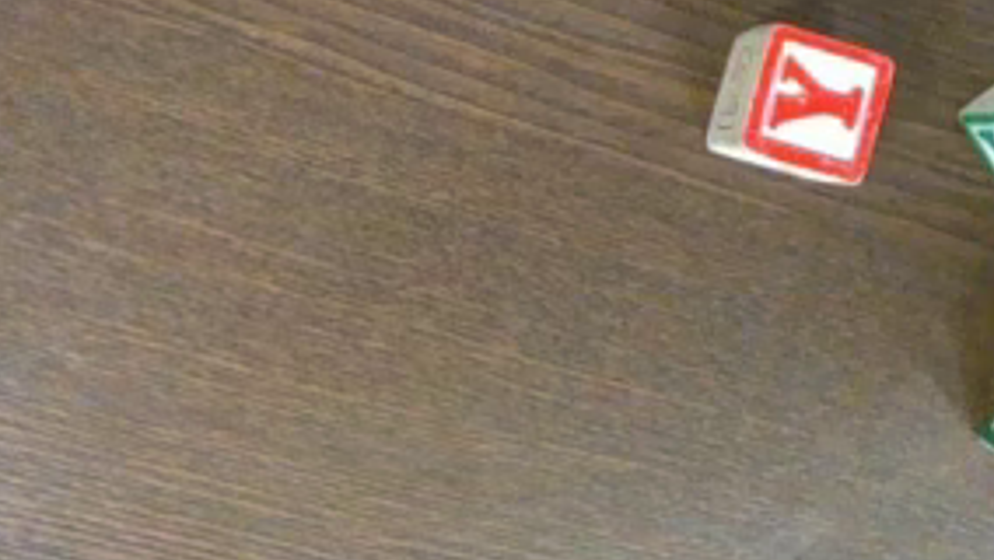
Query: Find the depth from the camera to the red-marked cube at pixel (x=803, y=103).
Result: about 25.5 cm
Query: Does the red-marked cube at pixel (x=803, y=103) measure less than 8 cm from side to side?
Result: yes
